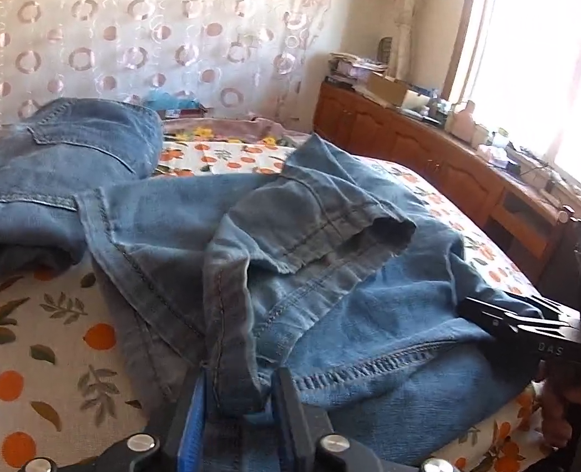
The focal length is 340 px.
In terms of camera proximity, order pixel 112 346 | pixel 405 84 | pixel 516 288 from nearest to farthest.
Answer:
1. pixel 112 346
2. pixel 516 288
3. pixel 405 84

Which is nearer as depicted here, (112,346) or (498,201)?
(112,346)

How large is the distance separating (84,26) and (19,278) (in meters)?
1.910

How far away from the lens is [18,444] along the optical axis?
10.1 cm

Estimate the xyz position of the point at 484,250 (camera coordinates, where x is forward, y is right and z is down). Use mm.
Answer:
(430, 274, 8)

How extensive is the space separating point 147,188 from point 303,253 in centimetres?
11.1

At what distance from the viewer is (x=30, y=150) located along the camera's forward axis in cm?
21.9

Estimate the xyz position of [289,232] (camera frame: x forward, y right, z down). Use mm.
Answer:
(199, -1, -2)

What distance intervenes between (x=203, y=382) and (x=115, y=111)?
33.9 centimetres

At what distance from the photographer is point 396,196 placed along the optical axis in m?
0.304

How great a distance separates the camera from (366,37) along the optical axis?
2158 mm

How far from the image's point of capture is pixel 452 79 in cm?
179.5

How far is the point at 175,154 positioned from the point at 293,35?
1.950 metres

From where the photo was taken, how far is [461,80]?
1.795 meters

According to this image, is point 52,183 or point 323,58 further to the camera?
point 323,58

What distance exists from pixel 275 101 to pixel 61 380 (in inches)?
88.29

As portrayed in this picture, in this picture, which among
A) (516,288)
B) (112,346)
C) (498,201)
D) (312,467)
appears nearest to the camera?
(312,467)

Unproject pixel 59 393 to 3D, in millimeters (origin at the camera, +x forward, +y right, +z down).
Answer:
(133, -118, 78)

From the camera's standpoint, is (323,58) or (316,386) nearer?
(316,386)

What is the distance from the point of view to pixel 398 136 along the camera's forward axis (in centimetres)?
175.7

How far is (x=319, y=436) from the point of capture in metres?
0.076

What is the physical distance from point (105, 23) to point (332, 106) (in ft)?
4.887

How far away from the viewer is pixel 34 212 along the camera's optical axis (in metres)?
0.176
